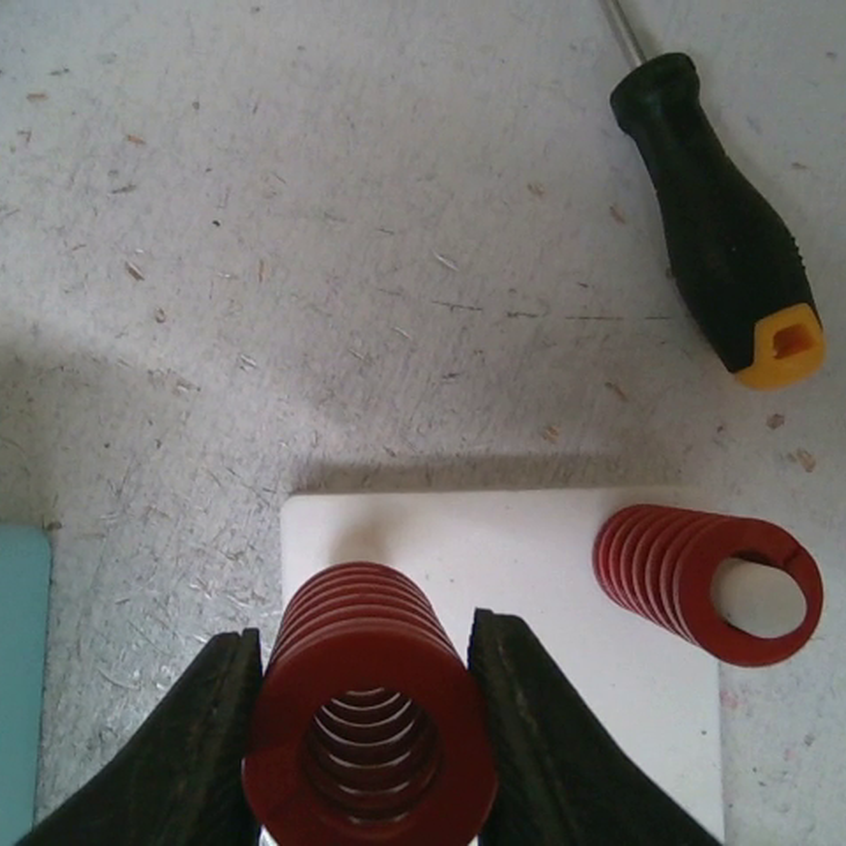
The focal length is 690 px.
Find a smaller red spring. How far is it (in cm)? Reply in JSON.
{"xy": [707, 584], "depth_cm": 14.0}
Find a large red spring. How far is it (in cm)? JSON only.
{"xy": [372, 723], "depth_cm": 10.1}
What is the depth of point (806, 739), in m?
0.201
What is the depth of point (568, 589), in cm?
20.0
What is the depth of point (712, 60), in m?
0.208
